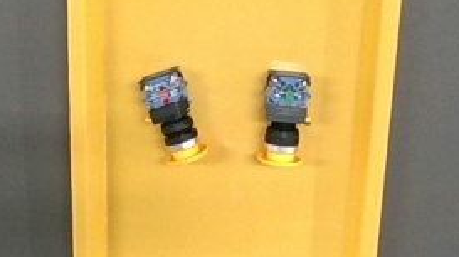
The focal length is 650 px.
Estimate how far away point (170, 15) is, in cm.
54.6
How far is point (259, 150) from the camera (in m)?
0.571
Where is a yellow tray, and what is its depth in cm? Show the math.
Position in the image: (219, 241)
Endpoints: (71, 134), (386, 144)
Size in pixels = √((386 − 71)² + (144 − 134)²) = 315 px
Physical size ≈ 26.2 cm
Depth = focal length × physical size ÷ size in pixels = 650 × 26.2 ÷ 315 = 54.1 cm
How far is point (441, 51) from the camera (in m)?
0.544
